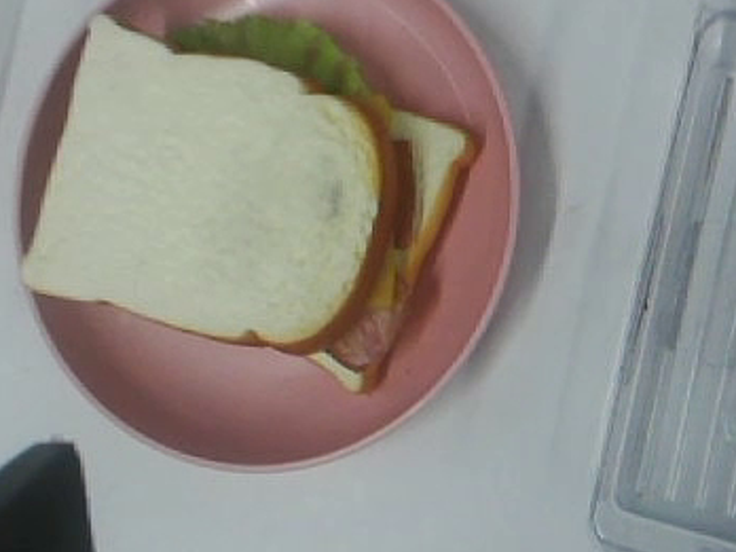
Prompt: my fingertips and the white bread slice at (x=214, y=195), less than 0.1 m apart? Return a boolean.
Response: false

Prompt: Tell the distance of the fingers tips to the plate at (x=218, y=402).
Response: I estimate 0.319 m.

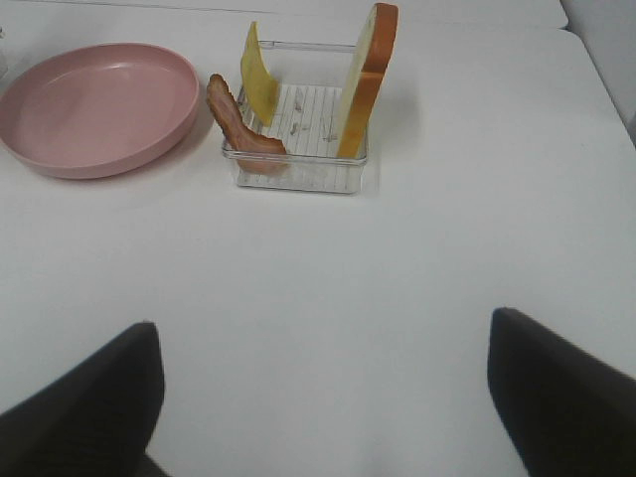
Prompt: my fingertips and the white bread slice at (x=374, y=49), less than 0.82 m apart? Return a boolean.
Response: true

